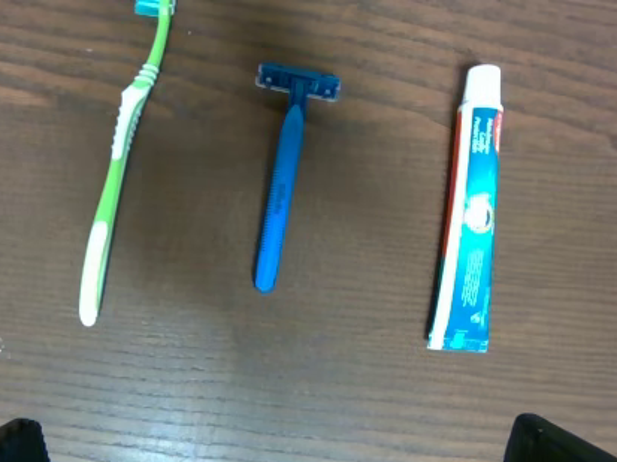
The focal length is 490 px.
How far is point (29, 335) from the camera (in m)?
0.234
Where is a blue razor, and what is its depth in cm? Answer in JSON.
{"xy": [302, 82], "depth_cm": 23.9}
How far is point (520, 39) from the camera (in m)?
0.265
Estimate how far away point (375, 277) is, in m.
0.251
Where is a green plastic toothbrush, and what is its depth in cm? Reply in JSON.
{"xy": [133, 99], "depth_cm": 23.5}
